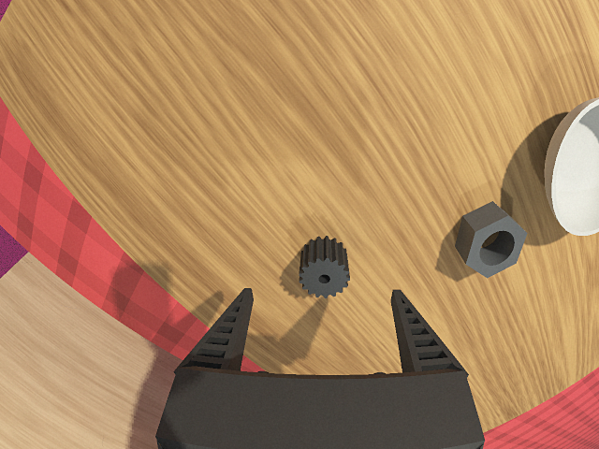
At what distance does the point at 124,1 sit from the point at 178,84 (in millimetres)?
63

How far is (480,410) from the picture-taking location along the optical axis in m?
0.295

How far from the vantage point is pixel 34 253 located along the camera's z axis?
21.9 centimetres

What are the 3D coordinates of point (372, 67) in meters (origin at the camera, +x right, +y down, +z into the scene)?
(0.035, -0.078, 0.144)

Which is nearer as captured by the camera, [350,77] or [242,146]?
[350,77]

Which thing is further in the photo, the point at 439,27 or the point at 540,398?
the point at 540,398

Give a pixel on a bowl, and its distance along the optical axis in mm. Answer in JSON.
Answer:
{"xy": [593, 165], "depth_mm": 148}

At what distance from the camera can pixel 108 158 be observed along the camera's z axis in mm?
174

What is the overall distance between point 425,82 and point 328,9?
61 mm

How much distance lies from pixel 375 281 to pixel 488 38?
16.3cm

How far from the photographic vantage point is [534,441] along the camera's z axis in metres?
0.380

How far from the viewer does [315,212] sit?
0.604 feet

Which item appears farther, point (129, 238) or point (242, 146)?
point (129, 238)

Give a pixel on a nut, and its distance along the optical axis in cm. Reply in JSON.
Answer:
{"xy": [496, 251], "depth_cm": 17.9}

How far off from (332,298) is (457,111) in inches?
5.62

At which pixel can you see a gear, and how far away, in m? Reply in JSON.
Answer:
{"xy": [322, 263], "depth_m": 0.172}

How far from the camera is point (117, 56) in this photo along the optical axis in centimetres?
14.4

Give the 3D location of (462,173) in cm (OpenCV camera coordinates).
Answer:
(9.4, -2.9, 16.6)

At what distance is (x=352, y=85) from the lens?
149 millimetres

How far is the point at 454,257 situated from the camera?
0.193 m
